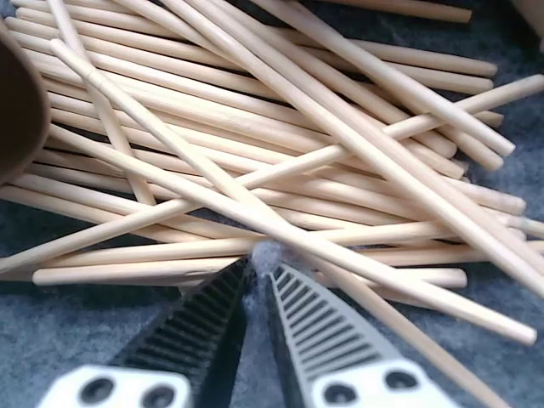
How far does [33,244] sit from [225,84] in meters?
0.098

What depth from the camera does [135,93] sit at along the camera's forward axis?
140 millimetres

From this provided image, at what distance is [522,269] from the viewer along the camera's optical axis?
10.1 cm

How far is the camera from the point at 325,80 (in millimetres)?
133

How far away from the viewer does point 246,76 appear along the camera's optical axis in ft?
0.475

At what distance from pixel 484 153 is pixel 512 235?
0.029 metres

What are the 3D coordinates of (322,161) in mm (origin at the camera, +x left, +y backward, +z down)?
(-16, -123, -14)

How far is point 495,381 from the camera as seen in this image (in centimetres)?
12.3

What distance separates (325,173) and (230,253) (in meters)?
0.042

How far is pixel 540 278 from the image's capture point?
0.327ft

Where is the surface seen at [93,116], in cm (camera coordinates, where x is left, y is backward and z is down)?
(6.7, -14.5, -3.3)

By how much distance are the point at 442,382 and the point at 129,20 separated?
171 millimetres

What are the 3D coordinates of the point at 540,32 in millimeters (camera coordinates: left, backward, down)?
(-90, -128, -58)

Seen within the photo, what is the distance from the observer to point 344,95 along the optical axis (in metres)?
0.132

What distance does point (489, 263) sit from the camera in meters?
0.128

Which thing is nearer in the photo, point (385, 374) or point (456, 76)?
point (385, 374)

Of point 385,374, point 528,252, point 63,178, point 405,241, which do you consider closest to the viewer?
point 385,374

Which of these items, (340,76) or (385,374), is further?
(340,76)

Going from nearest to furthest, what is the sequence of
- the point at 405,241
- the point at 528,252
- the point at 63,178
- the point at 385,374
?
the point at 385,374
the point at 528,252
the point at 405,241
the point at 63,178

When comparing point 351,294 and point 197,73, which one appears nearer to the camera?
point 351,294

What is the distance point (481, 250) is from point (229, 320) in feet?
0.230

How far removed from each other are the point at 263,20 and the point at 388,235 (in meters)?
0.093

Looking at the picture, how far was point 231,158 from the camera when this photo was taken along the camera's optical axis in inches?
5.27
